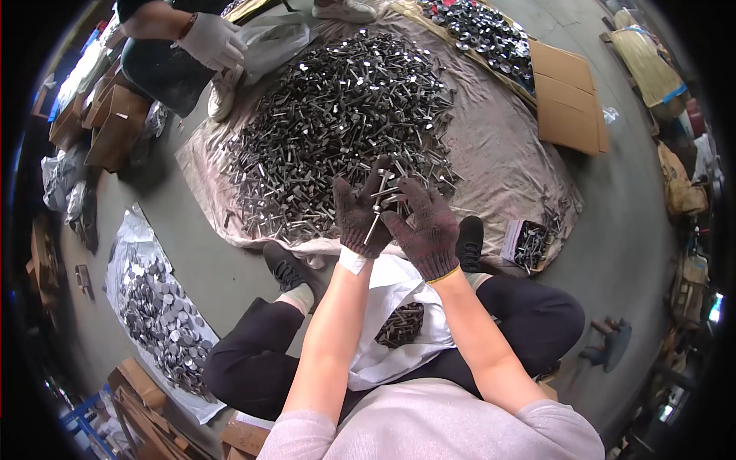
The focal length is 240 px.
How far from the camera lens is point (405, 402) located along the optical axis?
0.242 meters

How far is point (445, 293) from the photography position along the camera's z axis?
318 mm

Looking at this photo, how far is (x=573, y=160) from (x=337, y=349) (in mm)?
1026

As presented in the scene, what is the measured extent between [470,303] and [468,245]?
0.327m

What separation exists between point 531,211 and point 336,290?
27.71 inches

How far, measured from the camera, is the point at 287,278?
59.2 centimetres

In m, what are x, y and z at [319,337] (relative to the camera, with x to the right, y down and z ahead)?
(-0.076, 0.151, 0.313)

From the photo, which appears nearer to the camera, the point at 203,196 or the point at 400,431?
the point at 400,431

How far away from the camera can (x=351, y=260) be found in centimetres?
36.5

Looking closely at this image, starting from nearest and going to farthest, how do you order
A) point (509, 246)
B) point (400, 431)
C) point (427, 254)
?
point (400, 431)
point (427, 254)
point (509, 246)

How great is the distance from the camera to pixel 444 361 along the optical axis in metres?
0.427

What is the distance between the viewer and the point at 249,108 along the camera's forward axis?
645 millimetres

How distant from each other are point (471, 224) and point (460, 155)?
8.59 inches

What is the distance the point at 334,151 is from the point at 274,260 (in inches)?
13.30

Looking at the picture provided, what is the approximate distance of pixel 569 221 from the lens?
2.236ft

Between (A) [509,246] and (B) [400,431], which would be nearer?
(B) [400,431]

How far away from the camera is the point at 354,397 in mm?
341

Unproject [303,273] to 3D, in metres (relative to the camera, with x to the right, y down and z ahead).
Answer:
(-0.184, 0.107, 0.606)

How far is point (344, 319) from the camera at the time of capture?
0.333m

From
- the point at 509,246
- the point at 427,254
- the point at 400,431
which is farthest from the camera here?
the point at 509,246

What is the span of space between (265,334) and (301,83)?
672mm

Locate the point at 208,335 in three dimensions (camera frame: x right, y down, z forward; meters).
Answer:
(-0.613, 0.383, 0.663)
